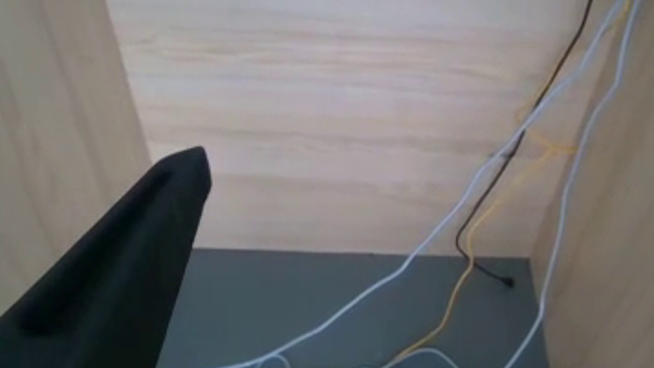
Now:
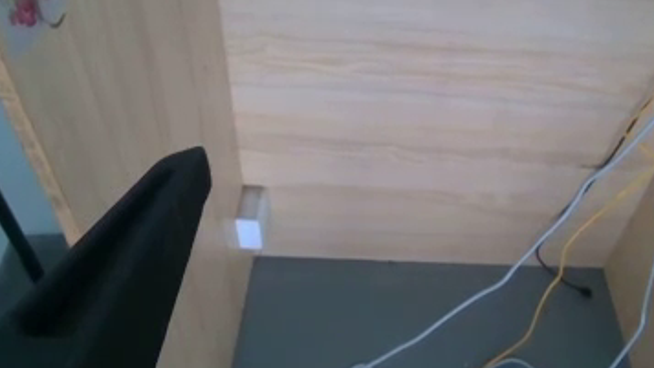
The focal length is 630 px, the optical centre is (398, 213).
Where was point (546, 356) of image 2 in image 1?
[462, 345]
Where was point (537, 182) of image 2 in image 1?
[448, 171]
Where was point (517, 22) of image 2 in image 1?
[402, 10]
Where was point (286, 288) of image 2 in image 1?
[206, 278]
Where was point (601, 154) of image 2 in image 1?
[508, 143]
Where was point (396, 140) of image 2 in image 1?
[300, 129]
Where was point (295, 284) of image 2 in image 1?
[216, 274]
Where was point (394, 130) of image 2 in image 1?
[297, 120]
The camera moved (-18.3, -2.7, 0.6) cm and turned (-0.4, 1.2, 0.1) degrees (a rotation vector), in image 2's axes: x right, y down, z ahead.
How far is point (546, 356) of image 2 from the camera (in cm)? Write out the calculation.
Same point in image 1: (462, 345)
Lens distortion: small
Without the rotation = (462, 345) rotated by (0.4, -1.2, -0.1) degrees = (449, 340)
Parallax in x = 449 - 546 = -97 px
Pixels from centre = 449 - 398 = 51 px
Depth = (focal length × move right - pixels from centre × move ahead) / parallax = (630 × (-18.3) - 51 × 0.6) / (-97) = (-11529 - 30.6) / (-97) = -11559.6 / (-97) = 119.2 cm
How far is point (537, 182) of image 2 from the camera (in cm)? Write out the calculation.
Same point in image 1: (448, 171)
Lens distortion: small
Without the rotation = (448, 171) rotated by (0.4, -1.2, -0.1) degrees = (435, 167)
Parallax in x = 435 - 537 = -102 px
Pixels from centre = 435 - 398 = 37 px
Depth = (focal length × move right - pixels from centre × move ahead) / parallax = (630 × (-18.3) - 37 × 0.6) / (-102) = (-11529 - 22.2) / (-102) = -11551.2 / (-102) = 113.2 cm
